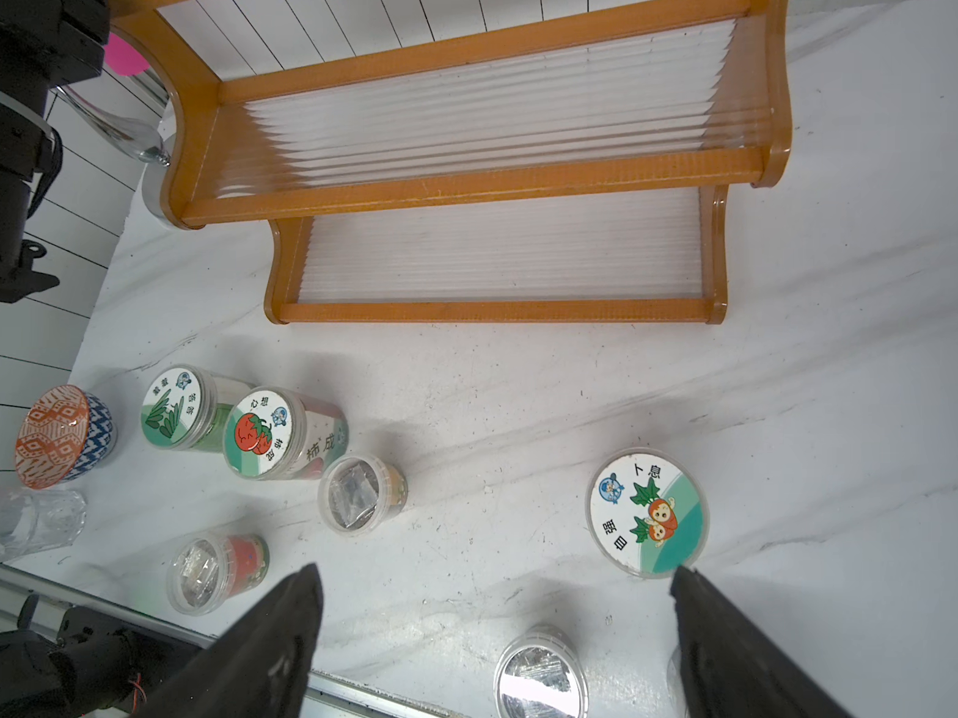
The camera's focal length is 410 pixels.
In image terms, is the container at (190,398) left of the end effector? Return JSON.
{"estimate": true}

Ignoring left-right and up-down, how far ahead of the fingers along the tool axis is the container at (190,398) in mm? Return JSON.
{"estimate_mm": 292}

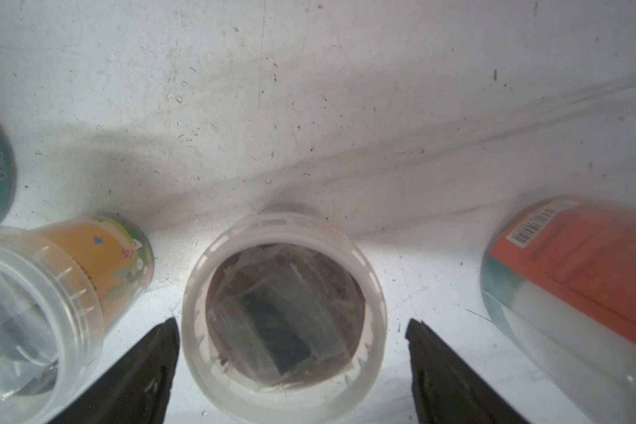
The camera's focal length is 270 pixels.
In image terms, is the container at (588,269) left of the end effector? Return JSON.
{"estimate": false}

Ignoring left-right and up-down, how far ahead of the fingers along the tool axis is the container at (588,269) in mm? Return JSON.
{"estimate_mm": 18}

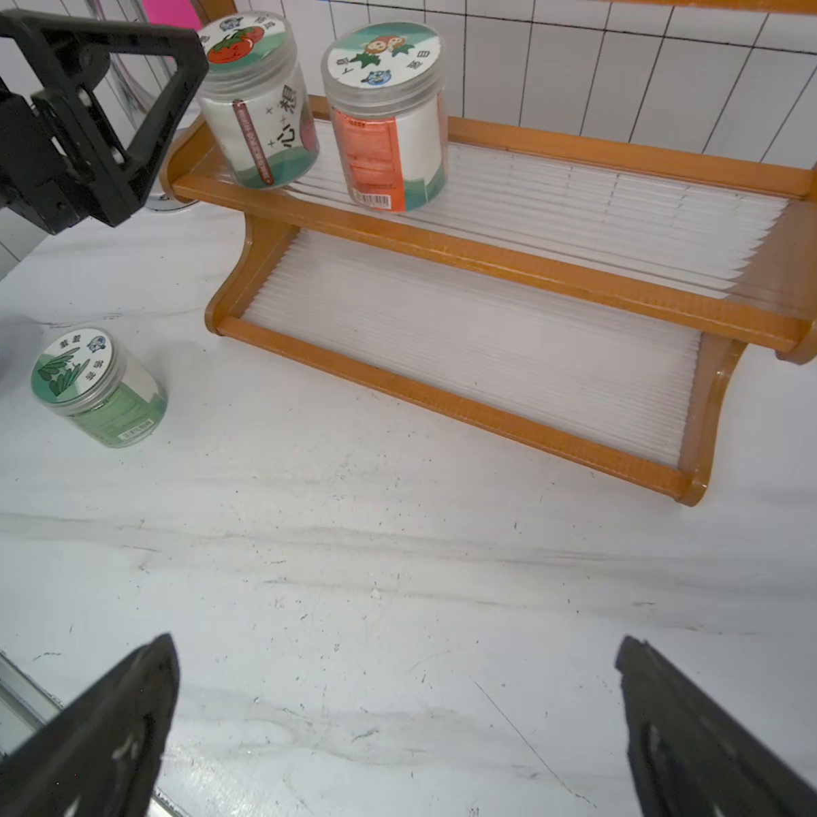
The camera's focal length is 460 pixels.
In image terms, is the green-lidded jar at (92,384) left of the end effector? Return JSON.
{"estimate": true}

Ignoring left-right and up-down, how far ahead of the fingers along the tool axis is the green-lidded jar at (92,384) in mm? Return JSON.
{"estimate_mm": 305}

